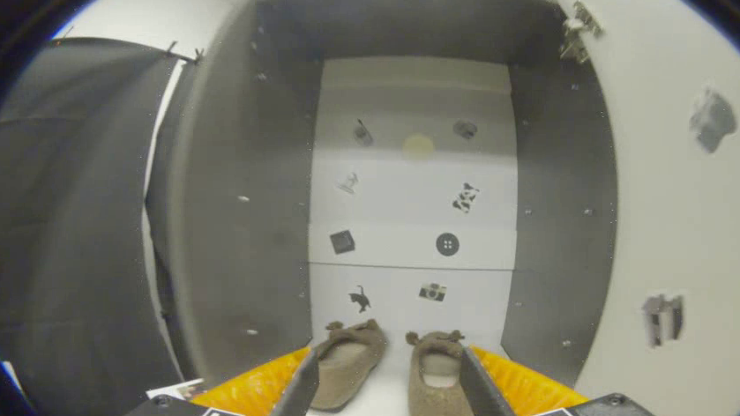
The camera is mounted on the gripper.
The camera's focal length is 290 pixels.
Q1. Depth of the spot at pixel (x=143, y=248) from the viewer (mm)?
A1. 756 mm

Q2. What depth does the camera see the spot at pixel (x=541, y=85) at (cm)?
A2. 32.5 cm

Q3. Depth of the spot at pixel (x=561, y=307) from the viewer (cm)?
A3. 25.1 cm

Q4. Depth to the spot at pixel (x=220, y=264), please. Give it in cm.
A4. 23.4 cm

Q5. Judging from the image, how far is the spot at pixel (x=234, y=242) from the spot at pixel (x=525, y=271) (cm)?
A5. 38.7 cm

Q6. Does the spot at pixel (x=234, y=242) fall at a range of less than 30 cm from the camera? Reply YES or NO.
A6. YES

